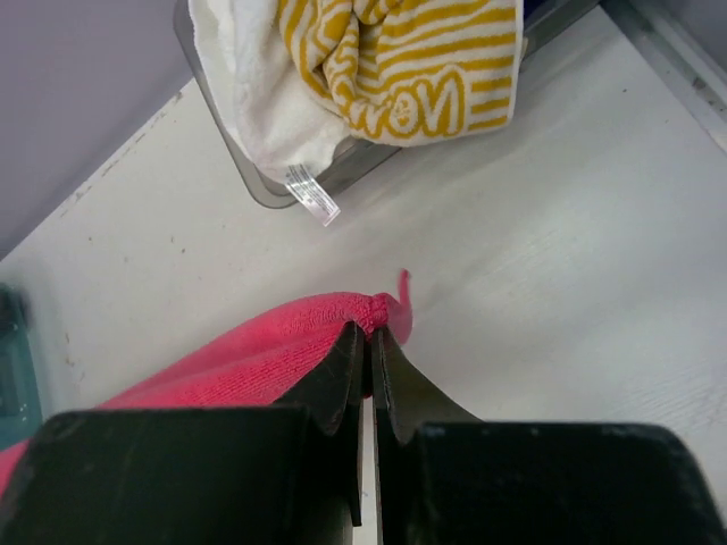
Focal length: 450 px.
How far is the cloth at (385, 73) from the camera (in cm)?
38.2
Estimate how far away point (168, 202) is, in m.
0.60
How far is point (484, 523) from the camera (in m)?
0.03
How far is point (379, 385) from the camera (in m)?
0.09
